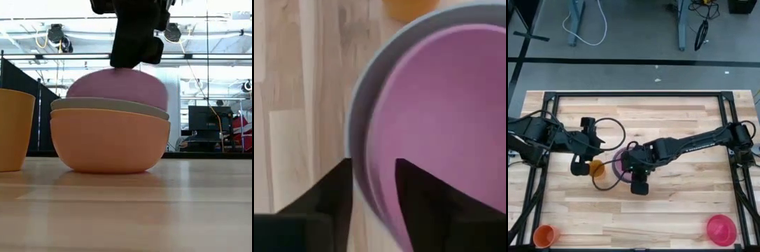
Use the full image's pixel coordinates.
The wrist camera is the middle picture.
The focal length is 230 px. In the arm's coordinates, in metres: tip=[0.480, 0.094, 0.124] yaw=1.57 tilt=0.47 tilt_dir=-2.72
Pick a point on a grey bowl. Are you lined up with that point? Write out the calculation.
Grey bowl: at (362, 120)
Where the gripper would land: (380, 161)
Error right in the picture ~ -0.012 m
Error up in the picture ~ 0.026 m
Picture right, in the arm's axes = (cos(yaw), sin(yaw)) = (cos(1.57), sin(1.57)) = (0.001, 1.000)
Picture up, in the arm's axes = (-sin(yaw), cos(yaw)) = (-1.000, 0.001)
Move = error right * picture right + error up * picture up = -0.012 * (0.001, 1.000) + 0.026 * (-1.000, 0.001) = (-0.026, -0.012) m
New position = tip + move = (0.480, 0.094) + (-0.026, -0.012) = (0.454, 0.082) m
Distance to move = sqrt((-0.026)**2 + (-0.012)**2) = 0.029 m
Lined up (within 0.02 m)? 0.029 >= 0.02, so no
